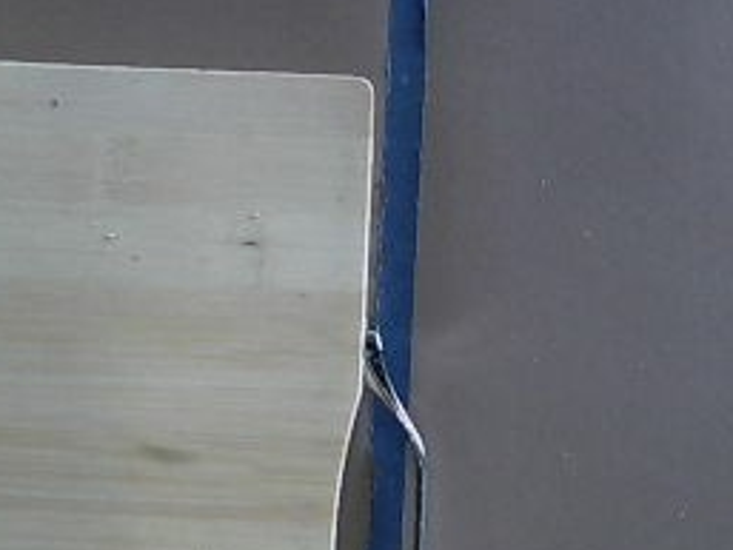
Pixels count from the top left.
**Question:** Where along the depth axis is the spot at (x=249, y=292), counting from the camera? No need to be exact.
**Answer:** 34cm

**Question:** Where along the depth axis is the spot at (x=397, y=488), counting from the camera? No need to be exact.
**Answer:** 35cm

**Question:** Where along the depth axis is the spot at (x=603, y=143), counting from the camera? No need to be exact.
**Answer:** 35cm

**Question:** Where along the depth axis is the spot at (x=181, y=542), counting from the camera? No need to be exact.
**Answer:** 34cm

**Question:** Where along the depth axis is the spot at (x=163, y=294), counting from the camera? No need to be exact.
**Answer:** 34cm

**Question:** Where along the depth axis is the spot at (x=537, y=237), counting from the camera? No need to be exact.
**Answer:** 35cm

